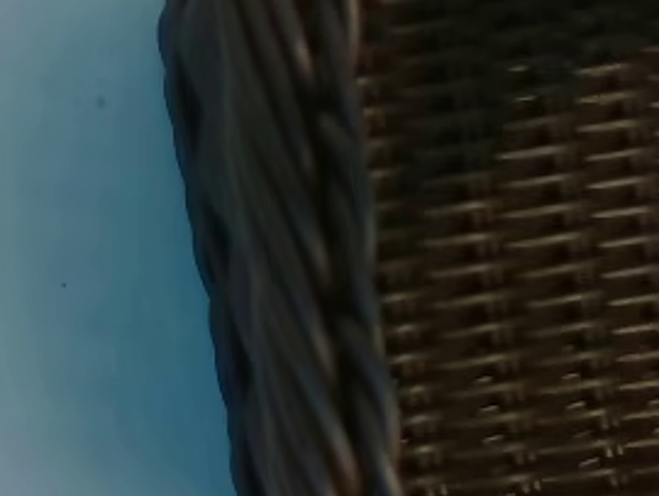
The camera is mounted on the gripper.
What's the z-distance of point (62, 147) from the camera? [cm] 15.5
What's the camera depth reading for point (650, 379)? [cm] 17.0
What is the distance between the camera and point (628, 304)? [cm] 16.9
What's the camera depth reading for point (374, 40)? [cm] 16.0
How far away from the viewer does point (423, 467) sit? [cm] 16.1
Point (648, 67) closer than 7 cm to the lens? No
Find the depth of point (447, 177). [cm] 16.3
